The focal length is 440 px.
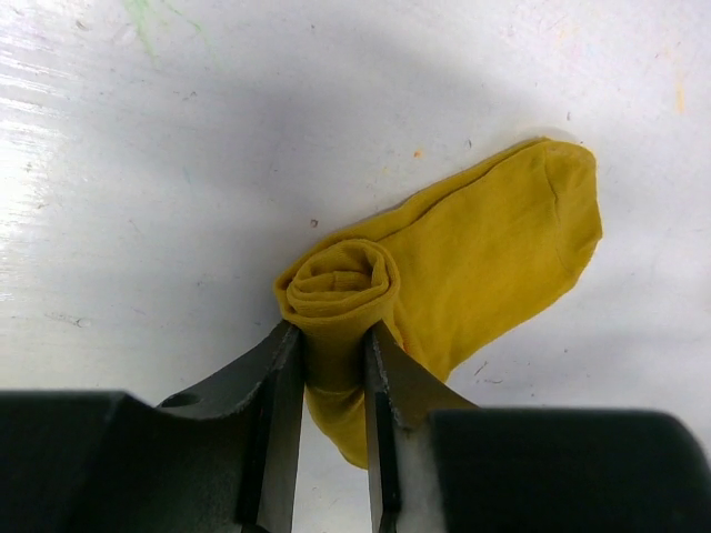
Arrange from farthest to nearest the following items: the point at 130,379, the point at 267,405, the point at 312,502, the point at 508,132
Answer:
the point at 312,502 > the point at 508,132 > the point at 130,379 > the point at 267,405

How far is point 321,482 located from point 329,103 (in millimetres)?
164

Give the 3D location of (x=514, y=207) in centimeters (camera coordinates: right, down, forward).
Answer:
(6.3, -2.5, 17.1)

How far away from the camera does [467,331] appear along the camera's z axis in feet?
0.614

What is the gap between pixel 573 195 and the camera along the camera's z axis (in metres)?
0.177

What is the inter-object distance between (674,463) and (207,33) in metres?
0.124

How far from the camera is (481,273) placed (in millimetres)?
177

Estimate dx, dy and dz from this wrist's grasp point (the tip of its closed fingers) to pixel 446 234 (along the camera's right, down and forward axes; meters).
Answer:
(0.040, -0.030, 0.012)

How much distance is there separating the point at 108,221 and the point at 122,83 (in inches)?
1.42

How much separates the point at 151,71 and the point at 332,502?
196mm

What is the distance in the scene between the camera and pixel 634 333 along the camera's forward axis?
270 millimetres

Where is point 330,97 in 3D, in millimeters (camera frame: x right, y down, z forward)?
(-7, -51, 130)

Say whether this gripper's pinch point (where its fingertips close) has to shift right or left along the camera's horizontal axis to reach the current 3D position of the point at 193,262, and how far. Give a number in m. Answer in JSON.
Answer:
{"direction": "left", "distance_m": 0.043}

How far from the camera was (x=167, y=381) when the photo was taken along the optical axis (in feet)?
0.476

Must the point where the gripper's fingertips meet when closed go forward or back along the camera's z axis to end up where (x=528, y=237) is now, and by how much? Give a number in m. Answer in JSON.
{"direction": "forward", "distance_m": 0.030}

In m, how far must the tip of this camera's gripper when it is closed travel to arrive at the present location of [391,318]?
0.019

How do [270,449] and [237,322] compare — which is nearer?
[270,449]

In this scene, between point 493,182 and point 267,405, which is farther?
point 493,182

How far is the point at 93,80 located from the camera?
10.4cm

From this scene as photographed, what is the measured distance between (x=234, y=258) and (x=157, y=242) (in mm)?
23

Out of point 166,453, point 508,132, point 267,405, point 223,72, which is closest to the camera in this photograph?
point 166,453

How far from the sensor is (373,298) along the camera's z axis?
0.139 metres

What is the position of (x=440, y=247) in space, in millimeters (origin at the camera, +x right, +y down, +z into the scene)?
(32, -8, 162)

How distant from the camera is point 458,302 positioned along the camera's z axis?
0.177 metres

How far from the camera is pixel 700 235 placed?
25.5 centimetres

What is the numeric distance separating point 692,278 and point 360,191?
249mm

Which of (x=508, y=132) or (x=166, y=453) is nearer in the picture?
(x=166, y=453)
